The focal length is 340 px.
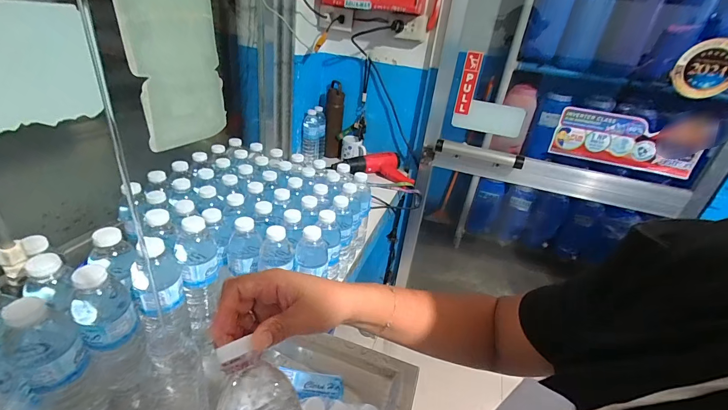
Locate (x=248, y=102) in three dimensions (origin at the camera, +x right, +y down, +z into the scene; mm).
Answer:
(-426, -377, 1251)

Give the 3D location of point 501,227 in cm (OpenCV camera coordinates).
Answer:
(88.5, 14.5, 218.8)

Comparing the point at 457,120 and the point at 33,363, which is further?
the point at 457,120

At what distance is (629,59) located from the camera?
2109 millimetres

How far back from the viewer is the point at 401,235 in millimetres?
1454

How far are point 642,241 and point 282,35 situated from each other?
1.096 metres

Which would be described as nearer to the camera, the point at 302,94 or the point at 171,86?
the point at 171,86

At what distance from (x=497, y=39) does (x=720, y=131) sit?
51.11 inches

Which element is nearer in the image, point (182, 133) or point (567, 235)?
point (182, 133)

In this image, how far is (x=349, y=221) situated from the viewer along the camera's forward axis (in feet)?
2.510

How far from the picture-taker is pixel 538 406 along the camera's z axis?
0.810 ft

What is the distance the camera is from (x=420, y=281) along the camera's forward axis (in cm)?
216.4

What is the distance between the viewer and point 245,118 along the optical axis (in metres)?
1.284

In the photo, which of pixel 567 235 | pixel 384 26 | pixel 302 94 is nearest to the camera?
pixel 384 26

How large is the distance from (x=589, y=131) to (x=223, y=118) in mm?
1087

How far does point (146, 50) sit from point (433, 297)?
693mm

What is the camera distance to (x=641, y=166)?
1070 mm

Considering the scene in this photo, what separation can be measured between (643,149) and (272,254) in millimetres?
1144

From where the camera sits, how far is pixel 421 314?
0.377m

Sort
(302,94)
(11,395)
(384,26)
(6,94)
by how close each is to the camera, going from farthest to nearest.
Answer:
1. (302,94)
2. (384,26)
3. (6,94)
4. (11,395)

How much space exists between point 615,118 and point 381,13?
0.782 meters

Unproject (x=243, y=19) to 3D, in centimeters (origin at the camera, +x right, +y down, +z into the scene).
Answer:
(-40.5, -62.0, 113.8)

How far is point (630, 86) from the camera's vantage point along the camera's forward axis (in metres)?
1.759
